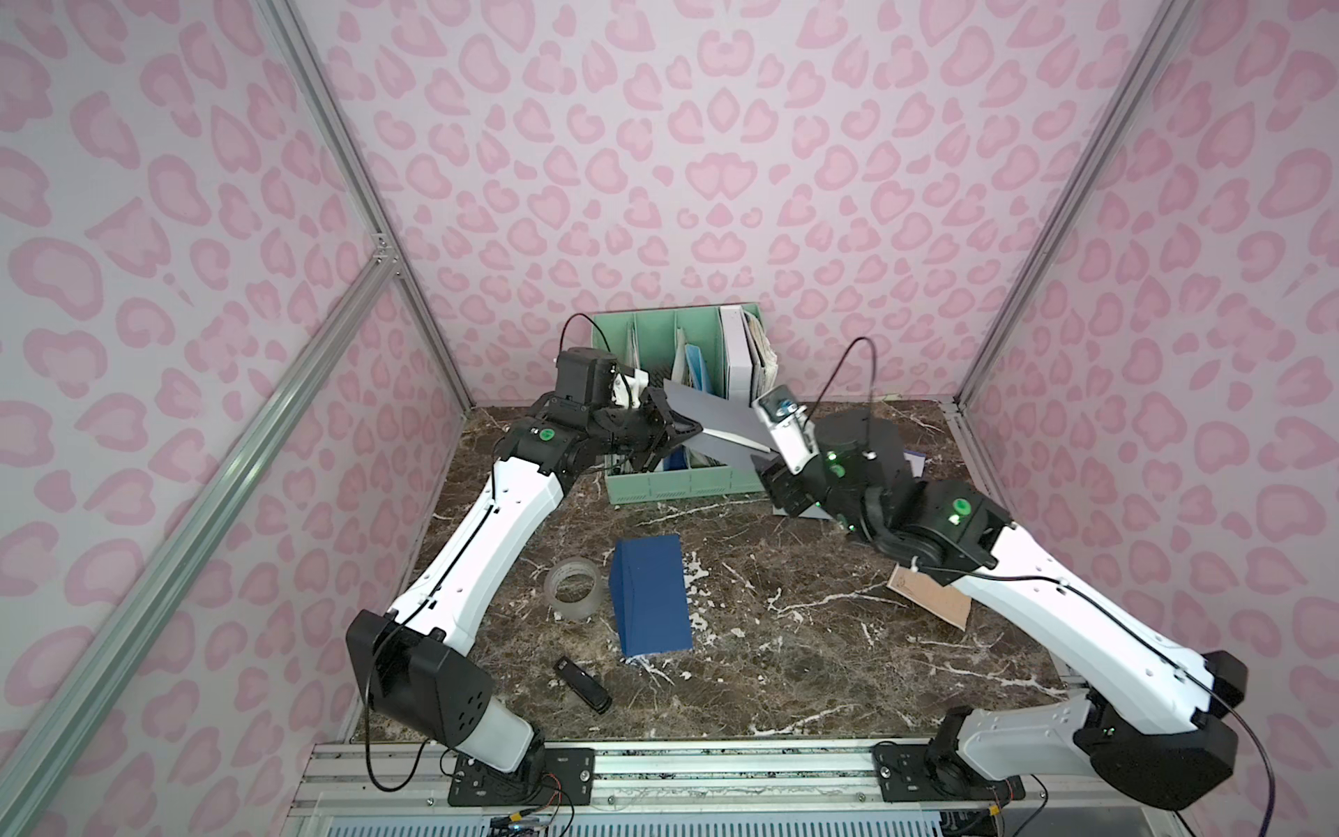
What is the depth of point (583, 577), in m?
0.95
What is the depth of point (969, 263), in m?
1.01
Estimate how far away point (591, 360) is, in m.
0.57
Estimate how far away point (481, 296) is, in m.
1.06
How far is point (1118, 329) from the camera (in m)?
0.84
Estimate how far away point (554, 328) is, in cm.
111.7
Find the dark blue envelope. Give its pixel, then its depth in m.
(651, 605), 0.920 m
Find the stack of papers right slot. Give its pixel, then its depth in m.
(763, 353), 0.946 m
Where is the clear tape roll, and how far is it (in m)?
(571, 565), 0.932 m
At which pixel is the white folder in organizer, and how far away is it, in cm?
(737, 350), 95.0 cm
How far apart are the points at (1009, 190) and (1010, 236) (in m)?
0.10
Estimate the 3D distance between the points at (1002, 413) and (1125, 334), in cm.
33.5
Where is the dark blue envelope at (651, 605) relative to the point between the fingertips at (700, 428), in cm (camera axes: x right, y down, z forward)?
-8.2, 30.5, 18.2
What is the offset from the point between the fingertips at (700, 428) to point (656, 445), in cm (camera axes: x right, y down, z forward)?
-5.8, 2.4, -6.6
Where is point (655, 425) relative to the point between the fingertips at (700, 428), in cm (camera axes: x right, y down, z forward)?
-5.9, -0.2, -8.4
